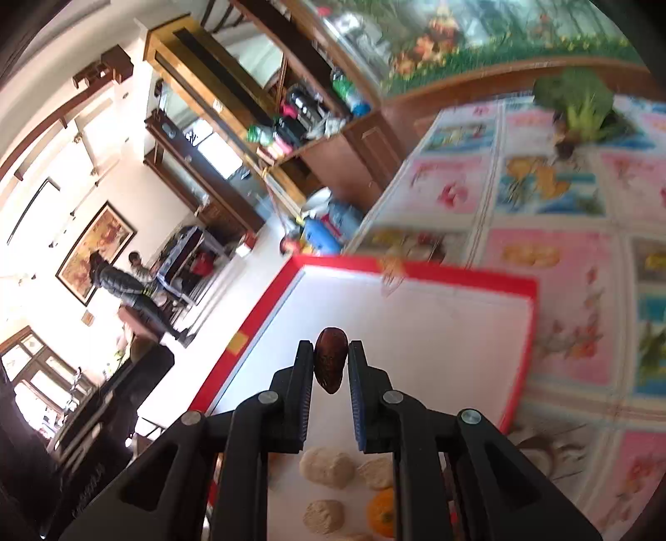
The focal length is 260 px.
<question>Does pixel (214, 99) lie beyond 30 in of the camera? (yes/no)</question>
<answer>yes</answer>
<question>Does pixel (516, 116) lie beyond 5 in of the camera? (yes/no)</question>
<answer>yes</answer>
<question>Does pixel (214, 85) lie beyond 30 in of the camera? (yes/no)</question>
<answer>yes</answer>
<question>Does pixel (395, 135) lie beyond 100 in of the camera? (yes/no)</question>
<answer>no</answer>
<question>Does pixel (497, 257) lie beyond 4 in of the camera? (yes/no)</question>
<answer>yes</answer>
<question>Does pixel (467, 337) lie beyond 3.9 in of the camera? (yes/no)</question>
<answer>yes</answer>
